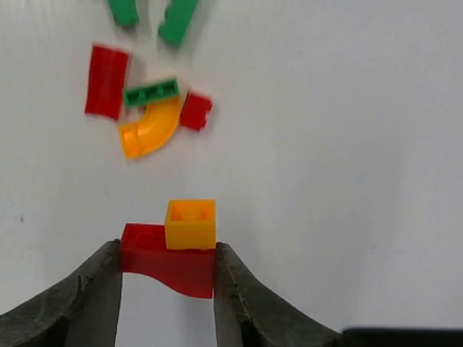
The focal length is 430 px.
(1) To set a block down between the red lego at (110, 64) and the small yellow brick at (189, 222) in the image, which side of the small yellow brick at (189, 222) should it go on, right or left?
Solution: left
(2) If someone blew on the red lego at (110, 64) from the side facing away from the middle of the photo, which way would it drift in the image, right or left?
Solution: right
